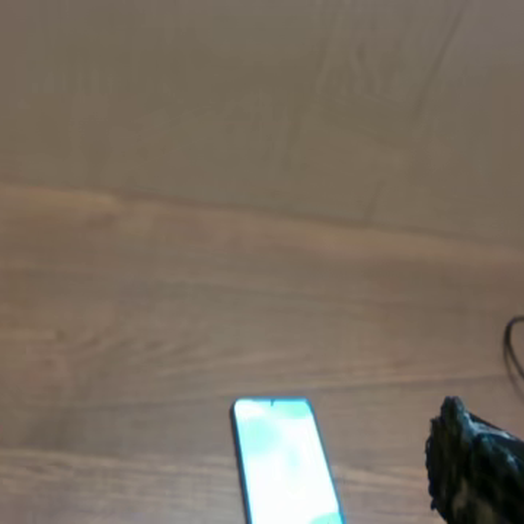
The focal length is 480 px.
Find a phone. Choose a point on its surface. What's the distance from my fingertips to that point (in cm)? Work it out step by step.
Where the fingertips would meet: at (208, 430), depth ≈ 9.5 cm
Phone: at (291, 497), depth ≈ 36.9 cm
Forward = object depth − fingertip depth = 36.9 − 9.5 = 27.4 cm
Right of the fingertips ≈ 6.2 cm
Down from the fingertips ≈ 15.0 cm
Total distance = √(forward² + right² + down²) = √(27.4² + 6.2² + 15.0²) = 31.8 cm
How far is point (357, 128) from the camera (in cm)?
61.3
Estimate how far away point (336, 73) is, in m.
0.57
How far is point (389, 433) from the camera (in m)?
0.44
